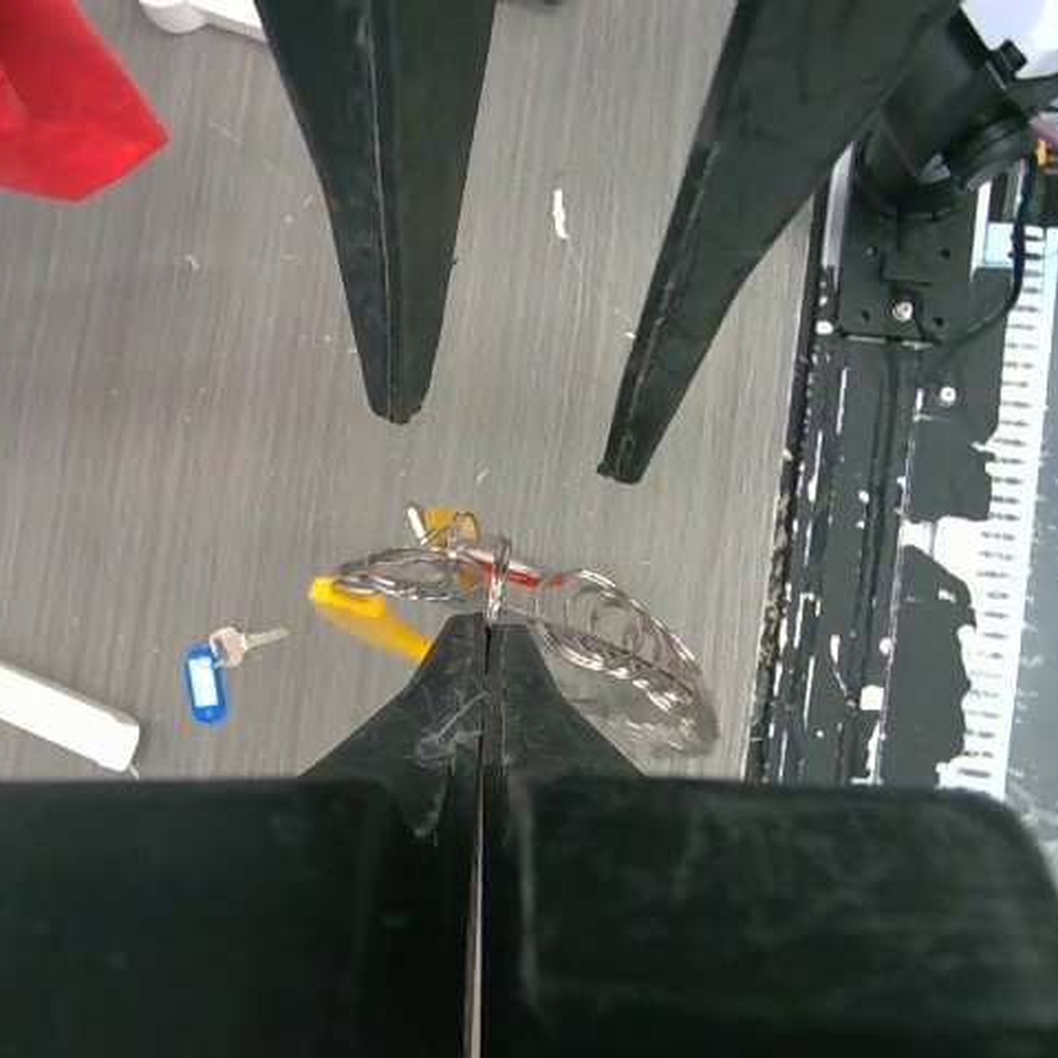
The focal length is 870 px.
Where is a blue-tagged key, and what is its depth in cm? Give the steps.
Location: (206, 673)
Opposite edges: (199, 647), (211, 721)
Apparent size = sqrt((211 - 199)**2 + (721 - 647)**2) = 75 px
Real size ~ 4.7 cm
Distance from the camera = focal length * real size / apparent size = 870 * 4.7 / 75 = 54.5 cm
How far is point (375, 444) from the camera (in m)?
0.545
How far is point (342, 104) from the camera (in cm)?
9.0
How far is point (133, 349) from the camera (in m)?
0.578
